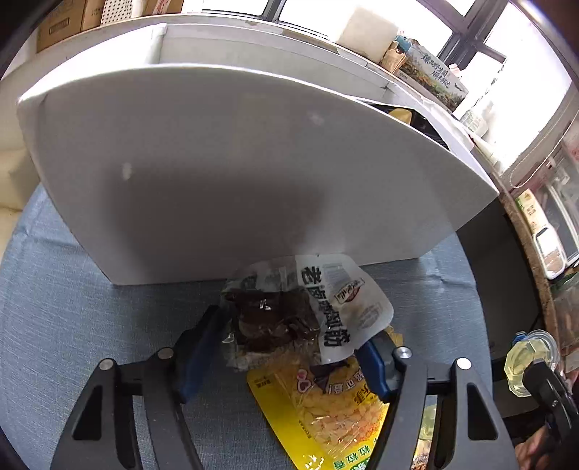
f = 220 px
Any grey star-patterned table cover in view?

No.

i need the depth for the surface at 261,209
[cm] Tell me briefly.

Approximately 8.2cm.

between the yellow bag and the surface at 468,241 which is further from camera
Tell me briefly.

Probably the surface at 468,241.

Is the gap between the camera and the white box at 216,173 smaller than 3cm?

No.

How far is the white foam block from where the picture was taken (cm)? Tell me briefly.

I can't see the white foam block here.

